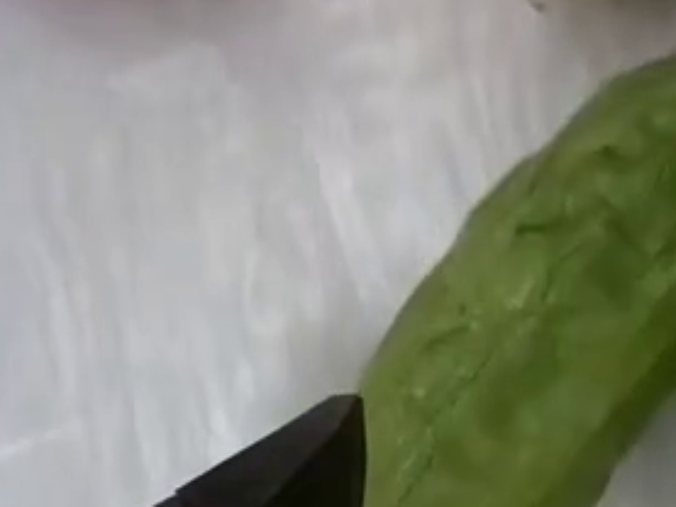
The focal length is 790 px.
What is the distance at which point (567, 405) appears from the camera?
121 mm

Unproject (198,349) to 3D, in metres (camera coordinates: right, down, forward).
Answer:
(-0.032, 0.023, 0.193)

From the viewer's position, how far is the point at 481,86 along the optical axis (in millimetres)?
173

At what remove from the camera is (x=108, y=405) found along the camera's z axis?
7.88 inches

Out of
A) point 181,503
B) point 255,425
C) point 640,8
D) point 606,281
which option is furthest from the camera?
point 255,425

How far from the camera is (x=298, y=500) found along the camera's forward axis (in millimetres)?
79

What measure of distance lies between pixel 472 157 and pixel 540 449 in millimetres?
74

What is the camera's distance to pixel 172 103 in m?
0.193

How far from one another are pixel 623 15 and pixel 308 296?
0.305 ft

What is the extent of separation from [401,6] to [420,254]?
55 mm

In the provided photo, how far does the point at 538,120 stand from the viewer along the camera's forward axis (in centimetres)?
16.9

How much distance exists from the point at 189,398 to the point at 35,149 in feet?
0.226

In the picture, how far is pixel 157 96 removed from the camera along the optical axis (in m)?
0.194

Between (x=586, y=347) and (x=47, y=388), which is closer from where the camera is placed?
(x=586, y=347)

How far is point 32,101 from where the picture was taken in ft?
0.666

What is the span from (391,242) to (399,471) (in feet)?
0.210

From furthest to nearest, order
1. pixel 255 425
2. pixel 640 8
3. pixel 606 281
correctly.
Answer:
pixel 255 425 → pixel 640 8 → pixel 606 281

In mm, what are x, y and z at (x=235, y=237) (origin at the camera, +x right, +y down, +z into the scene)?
(-23, -3, 190)

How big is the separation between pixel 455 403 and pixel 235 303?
0.256 feet

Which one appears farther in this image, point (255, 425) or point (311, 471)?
point (255, 425)

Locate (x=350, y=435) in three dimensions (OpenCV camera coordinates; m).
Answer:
(0.002, 0.022, 0.095)

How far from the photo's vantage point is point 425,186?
0.177m

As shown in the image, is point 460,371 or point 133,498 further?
point 133,498
